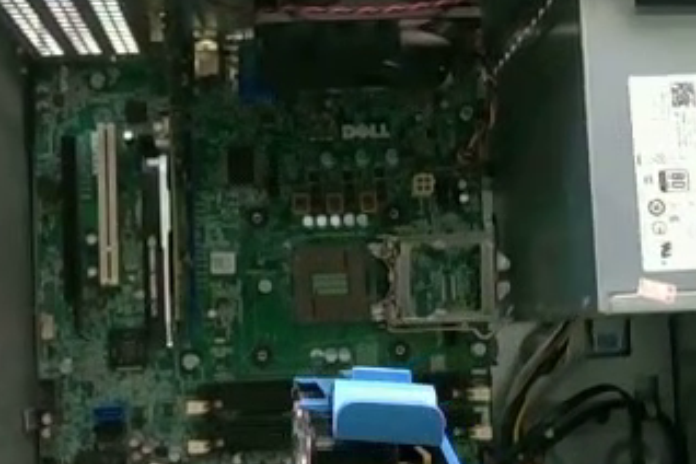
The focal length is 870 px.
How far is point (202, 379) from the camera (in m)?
0.465
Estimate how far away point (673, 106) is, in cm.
34.3
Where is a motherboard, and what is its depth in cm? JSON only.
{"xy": [241, 239], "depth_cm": 47.1}
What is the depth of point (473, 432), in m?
0.458
